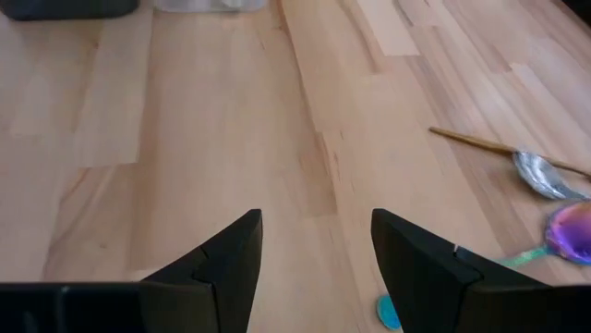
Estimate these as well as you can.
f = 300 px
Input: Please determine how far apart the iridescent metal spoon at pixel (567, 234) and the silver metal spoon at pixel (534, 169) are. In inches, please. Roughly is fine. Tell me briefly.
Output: Straight line: 2 inches.
